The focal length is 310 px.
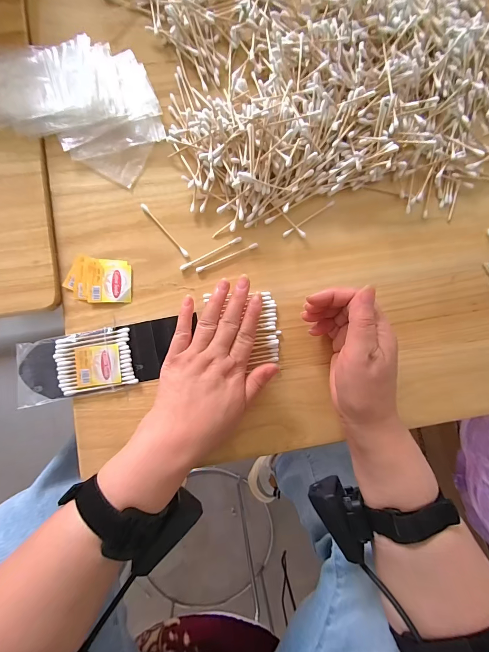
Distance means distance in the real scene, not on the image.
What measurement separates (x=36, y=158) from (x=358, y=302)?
348 millimetres

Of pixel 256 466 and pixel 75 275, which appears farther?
pixel 256 466

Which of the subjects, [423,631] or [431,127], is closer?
[423,631]

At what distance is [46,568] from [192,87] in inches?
18.03

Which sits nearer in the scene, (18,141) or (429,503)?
(429,503)

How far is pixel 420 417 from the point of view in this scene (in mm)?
345

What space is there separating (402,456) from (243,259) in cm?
23.7

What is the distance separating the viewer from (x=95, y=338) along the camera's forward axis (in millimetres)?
312

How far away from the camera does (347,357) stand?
24.9 centimetres

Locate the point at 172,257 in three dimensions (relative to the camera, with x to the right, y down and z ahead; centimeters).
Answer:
(-7.6, -7.3, 32.7)

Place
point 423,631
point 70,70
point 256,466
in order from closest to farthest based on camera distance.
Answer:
point 423,631
point 70,70
point 256,466

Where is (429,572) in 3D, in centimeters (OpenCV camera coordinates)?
(14.8, 19.8, 24.7)

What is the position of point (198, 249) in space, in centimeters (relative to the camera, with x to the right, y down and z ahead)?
(-4.9, -8.2, 33.1)

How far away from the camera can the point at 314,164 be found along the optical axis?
0.33m

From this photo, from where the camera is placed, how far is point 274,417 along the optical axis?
32.7 centimetres

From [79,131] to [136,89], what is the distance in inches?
2.96

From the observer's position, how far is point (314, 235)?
344 millimetres

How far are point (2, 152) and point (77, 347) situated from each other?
213mm

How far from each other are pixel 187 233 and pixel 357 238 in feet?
0.63

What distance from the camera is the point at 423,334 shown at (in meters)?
0.36

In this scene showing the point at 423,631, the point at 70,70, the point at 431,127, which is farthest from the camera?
the point at 431,127

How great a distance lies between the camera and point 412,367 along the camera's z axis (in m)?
0.35

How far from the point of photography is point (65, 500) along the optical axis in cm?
24.6
